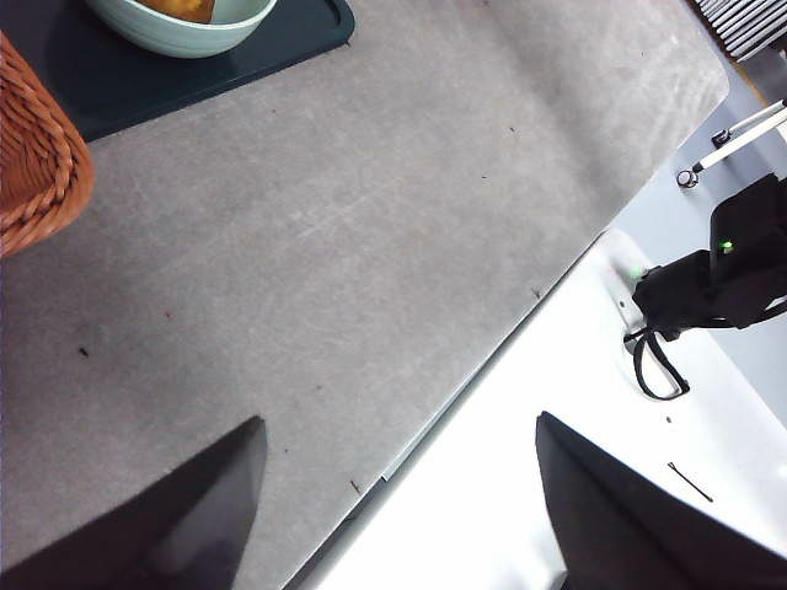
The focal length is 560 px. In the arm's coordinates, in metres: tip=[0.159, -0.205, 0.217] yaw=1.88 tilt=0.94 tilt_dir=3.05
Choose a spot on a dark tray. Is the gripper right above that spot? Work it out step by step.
Dark tray: pixel (111, 85)
Where the gripper would land: (220, 519)
Offset right in the picture ≈ -0.100 m
Offset up in the picture ≈ 0.227 m
Picture right, in the arm's axes = (cos(yaw), sin(yaw)) = (cos(1.88), sin(1.88)) = (-0.304, 0.953)
Picture up, in the arm's axes = (-sin(yaw), cos(yaw)) = (-0.953, -0.304)
Move = offset right * picture right + offset up * picture up = -0.100 * (-0.304, 0.953) + 0.227 * (-0.953, -0.304) = (-0.186, -0.164) m
Target = tip + move = (0.159, -0.205) + (-0.186, -0.164) = (-0.027, -0.369) m
Length of the move = sqrt((-0.186)^2 + (-0.164)^2) = 0.248 m
Lined up (within 0.02 m)? 0.248 >= 0.02, so no
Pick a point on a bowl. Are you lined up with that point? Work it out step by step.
Bowl: pixel (167, 36)
Where the gripper would land: (220, 519)
Offset right in the picture ≈ -0.075 m
Offset up in the picture ≈ 0.235 m
Picture right, in the arm's axes = (cos(yaw), sin(yaw)) = (cos(1.88), sin(1.88)) = (-0.304, 0.953)
Picture up, in the arm's axes = (-sin(yaw), cos(yaw)) = (-0.953, -0.304)
Move = offset right * picture right + offset up * picture up = -0.075 * (-0.304, 0.953) + 0.235 * (-0.953, -0.304) = (-0.201, -0.143) m
Target = tip + move = (0.159, -0.205) + (-0.201, -0.143) = (-0.042, -0.348) m
Length of the move = sqrt((-0.201)^2 + (-0.143)^2) = 0.247 m
Lined up (within 0.02 m)? 0.247 >= 0.02, so no
